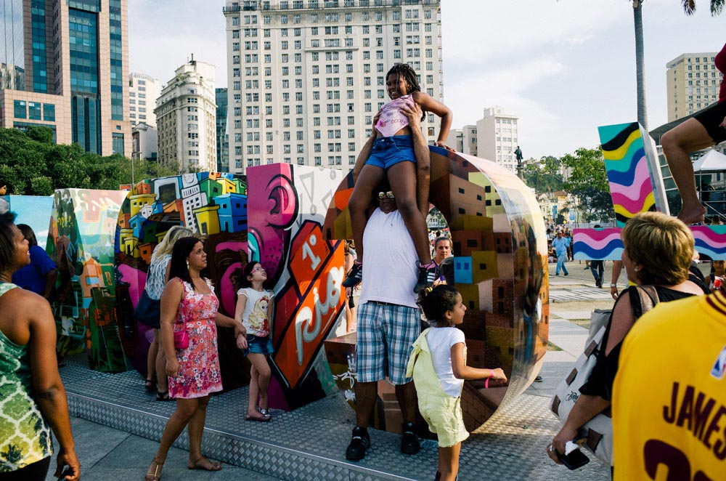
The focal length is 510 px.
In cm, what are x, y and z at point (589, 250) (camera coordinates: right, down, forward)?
(171, 7, 388)

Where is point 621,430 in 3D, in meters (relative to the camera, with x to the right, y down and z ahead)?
(0.59, 0.43, 1.17)

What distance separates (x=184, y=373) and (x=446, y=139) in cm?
291

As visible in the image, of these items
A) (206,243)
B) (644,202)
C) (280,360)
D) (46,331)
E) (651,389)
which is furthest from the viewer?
(206,243)

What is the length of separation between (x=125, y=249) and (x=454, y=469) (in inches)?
220

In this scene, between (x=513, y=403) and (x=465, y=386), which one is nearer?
(x=465, y=386)

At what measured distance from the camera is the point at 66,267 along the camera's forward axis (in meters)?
7.56

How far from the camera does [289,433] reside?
4.43 meters

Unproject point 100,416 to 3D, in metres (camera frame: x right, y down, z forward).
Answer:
(-2.80, 1.88, 5.48)

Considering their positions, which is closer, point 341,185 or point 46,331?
point 46,331

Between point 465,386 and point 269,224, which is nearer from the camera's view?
point 465,386

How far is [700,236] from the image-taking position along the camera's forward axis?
3477 mm

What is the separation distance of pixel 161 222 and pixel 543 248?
510 cm

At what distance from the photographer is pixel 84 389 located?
616cm

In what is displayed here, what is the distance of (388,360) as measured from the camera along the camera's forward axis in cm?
404

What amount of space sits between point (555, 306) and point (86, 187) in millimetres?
38919

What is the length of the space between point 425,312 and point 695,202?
5.34ft

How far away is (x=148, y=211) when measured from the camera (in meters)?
7.00

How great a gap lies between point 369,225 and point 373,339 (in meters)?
0.91

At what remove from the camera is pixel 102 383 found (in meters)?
6.46

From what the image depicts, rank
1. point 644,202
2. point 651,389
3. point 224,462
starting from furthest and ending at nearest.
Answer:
1. point 224,462
2. point 644,202
3. point 651,389

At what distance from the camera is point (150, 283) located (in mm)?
5707

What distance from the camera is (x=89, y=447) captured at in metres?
4.77
